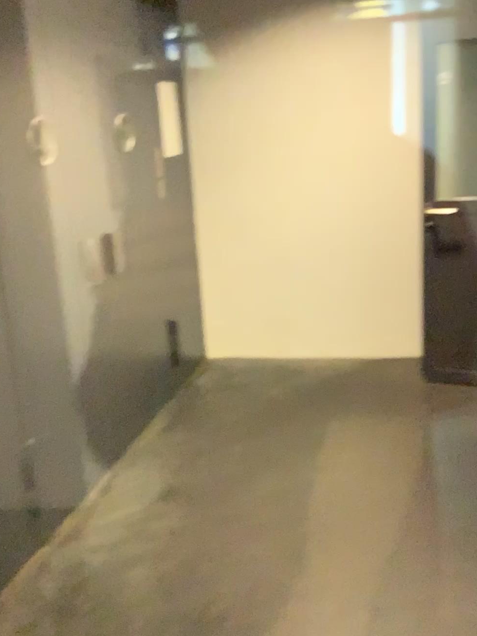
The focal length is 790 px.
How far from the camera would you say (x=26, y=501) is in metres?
3.11

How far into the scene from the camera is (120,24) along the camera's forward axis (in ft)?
13.7

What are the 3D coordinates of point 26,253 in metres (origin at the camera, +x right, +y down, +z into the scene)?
(-0.85, -0.26, 3.10)

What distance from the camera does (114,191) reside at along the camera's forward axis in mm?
4126

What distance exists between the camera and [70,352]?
3.41m

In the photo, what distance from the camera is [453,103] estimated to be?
4461 mm

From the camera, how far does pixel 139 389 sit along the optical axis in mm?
4234

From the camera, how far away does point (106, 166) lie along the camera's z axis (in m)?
3.98

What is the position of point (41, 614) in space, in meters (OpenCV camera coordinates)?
(-0.68, 1.02, 2.67)

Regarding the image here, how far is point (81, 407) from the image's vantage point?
11.6ft

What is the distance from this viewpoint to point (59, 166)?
3.38 metres

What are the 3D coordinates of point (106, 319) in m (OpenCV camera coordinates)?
(-0.66, 0.01, 3.88)
